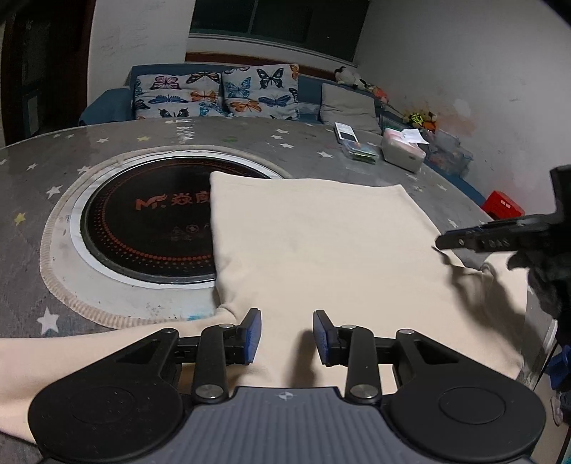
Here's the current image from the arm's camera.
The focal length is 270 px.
Of the pair point (86, 346) and point (275, 183), the one farther out is point (275, 183).
Taking point (511, 240) as the reference, point (301, 213) is farther away by 97 mm.
By my estimate, point (415, 57) is 1914 mm from the camera.
The camera is separated from point (247, 84) by 1669 mm.
The camera is separated from point (411, 133) by 541 mm.
distance from point (511, 240) to point (247, 84) is roughly 1984 mm
